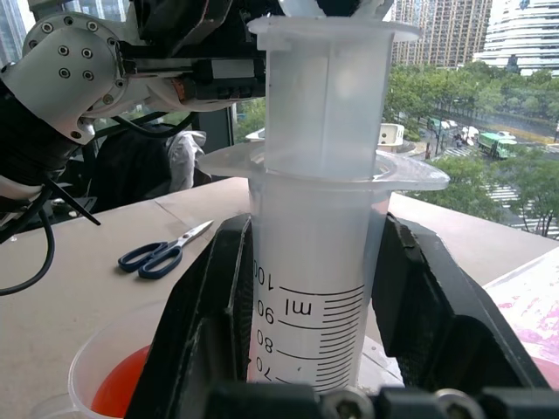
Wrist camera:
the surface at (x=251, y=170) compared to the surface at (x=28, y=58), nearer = the surface at (x=251, y=170)
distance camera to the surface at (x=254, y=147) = 10 cm
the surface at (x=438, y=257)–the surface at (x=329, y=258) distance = 2 cm
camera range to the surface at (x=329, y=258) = 8 cm
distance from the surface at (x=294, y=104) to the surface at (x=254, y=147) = 3 cm
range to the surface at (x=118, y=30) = 19 cm
